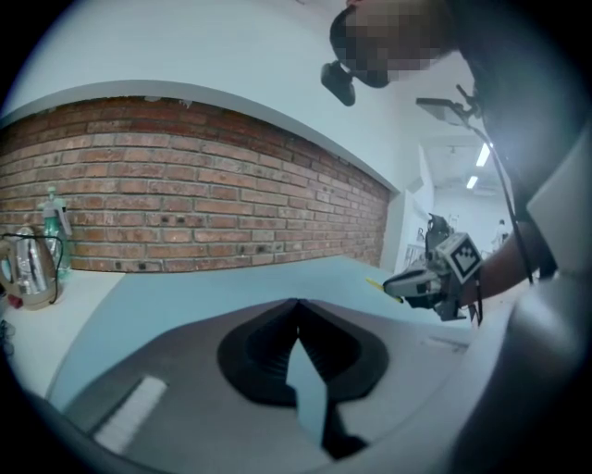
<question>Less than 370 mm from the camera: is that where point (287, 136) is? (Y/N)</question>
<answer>N.</answer>
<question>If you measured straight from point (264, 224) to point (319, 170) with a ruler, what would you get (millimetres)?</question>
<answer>About 433 mm.</answer>
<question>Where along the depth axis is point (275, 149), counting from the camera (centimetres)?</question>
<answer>About 56.6 cm.</answer>
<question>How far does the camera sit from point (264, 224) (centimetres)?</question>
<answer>About 60.6 cm.</answer>
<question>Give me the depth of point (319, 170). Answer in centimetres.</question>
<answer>About 73.7 cm.</answer>
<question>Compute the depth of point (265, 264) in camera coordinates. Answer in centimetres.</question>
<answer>About 64.3 cm.</answer>
